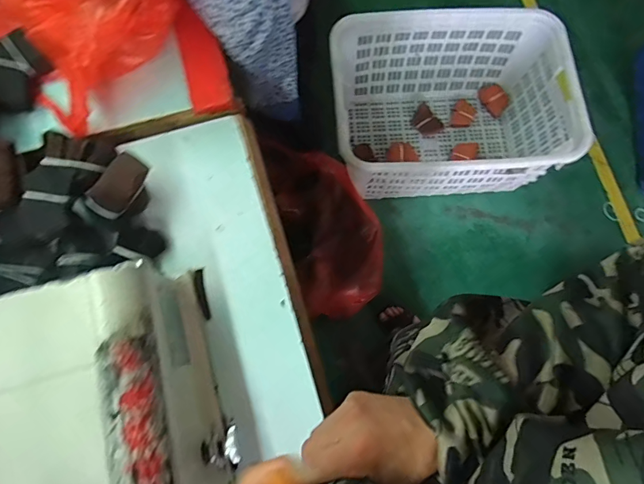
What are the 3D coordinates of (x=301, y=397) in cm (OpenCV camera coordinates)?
(-2.4, 18.9, 52.9)

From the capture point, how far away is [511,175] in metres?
1.178

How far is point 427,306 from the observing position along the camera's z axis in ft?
4.241

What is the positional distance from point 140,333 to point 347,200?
905 mm

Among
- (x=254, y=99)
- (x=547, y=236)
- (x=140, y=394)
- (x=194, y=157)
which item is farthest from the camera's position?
(x=547, y=236)

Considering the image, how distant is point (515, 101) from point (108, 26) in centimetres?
128.9

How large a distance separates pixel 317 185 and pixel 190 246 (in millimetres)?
756

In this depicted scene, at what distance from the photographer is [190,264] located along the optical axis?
0.580 m

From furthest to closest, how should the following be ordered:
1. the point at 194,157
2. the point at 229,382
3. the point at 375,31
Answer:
the point at 375,31 → the point at 194,157 → the point at 229,382

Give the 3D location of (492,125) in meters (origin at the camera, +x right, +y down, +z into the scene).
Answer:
(0.593, -0.405, 1.457)

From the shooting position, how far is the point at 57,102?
0.633 m

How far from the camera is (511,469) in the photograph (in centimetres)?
24.4

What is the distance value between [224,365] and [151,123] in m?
0.360

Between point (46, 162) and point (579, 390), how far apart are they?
0.645 metres

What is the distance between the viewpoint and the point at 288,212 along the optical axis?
1.271 metres

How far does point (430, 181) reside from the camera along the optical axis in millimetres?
1214

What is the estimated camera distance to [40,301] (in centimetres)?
43.0

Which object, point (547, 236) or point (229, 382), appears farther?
point (547, 236)

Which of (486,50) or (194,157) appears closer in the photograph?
(194,157)

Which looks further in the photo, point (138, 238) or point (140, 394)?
point (138, 238)

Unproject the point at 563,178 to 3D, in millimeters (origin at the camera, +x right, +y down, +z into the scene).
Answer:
(799, -211, 1381)

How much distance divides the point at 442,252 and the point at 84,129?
1.044m

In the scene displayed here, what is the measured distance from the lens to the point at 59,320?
42.6 centimetres
